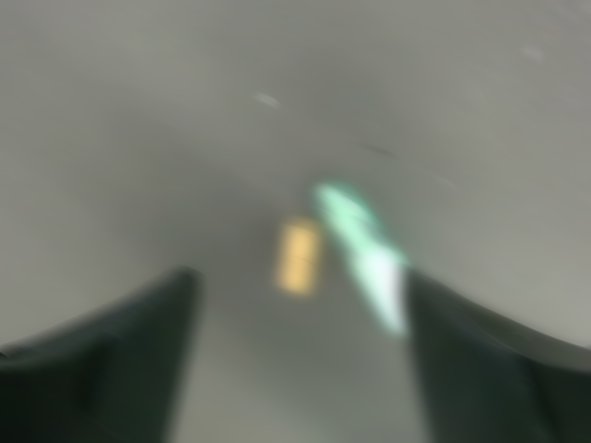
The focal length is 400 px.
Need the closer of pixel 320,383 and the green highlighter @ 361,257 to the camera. The green highlighter @ 361,257
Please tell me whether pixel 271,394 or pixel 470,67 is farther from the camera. Pixel 271,394
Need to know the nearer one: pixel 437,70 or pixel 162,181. Pixel 437,70
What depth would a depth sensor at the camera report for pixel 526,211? 18.8 cm
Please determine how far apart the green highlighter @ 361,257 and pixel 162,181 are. 11.6 cm
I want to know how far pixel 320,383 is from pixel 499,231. 12.9 cm
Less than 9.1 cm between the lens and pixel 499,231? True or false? False
